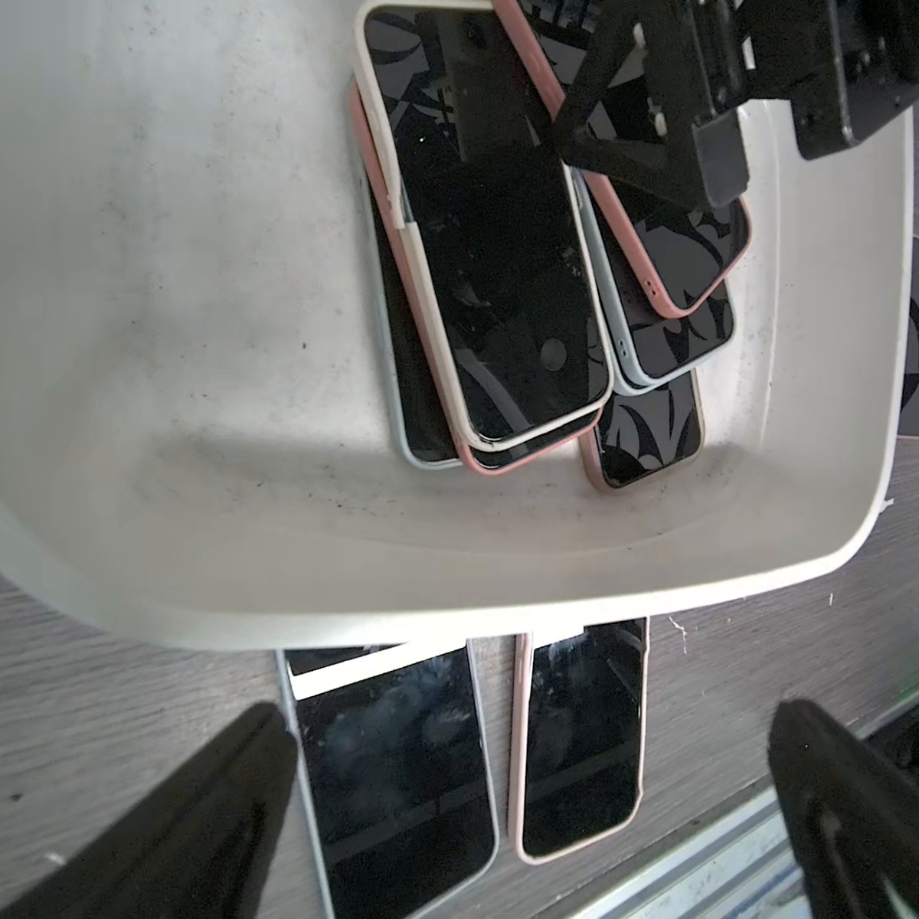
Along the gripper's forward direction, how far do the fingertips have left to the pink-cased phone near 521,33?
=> About 166 millimetres, forward only.
